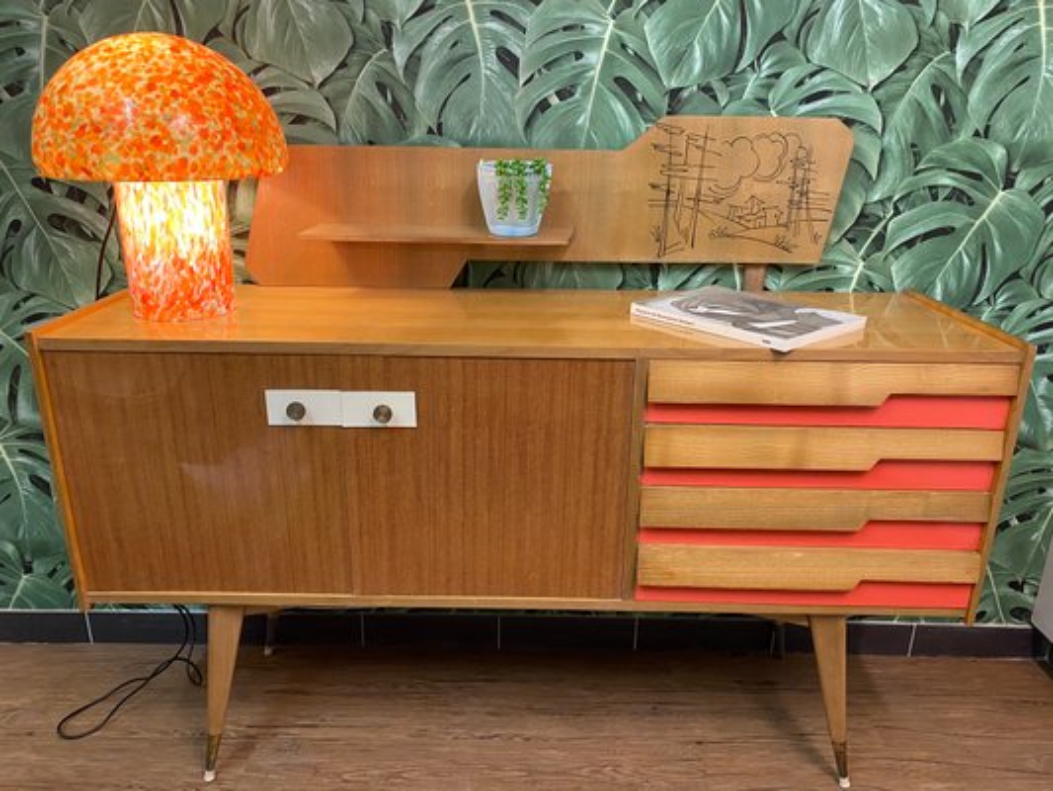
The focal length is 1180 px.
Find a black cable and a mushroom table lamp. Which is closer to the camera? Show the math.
Black cable: pixel (139, 683), depth: about 231.1 cm
Mushroom table lamp: pixel (161, 159), depth: about 175.0 cm
Depths: 175.0 < 231.1
Answer: mushroom table lamp
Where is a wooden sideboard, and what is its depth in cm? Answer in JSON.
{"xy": [530, 461], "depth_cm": 186.2}
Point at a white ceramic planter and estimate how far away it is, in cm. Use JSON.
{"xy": [514, 204], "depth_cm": 202.5}
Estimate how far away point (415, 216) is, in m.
2.15
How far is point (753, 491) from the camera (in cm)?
186.7
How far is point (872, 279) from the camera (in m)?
2.21
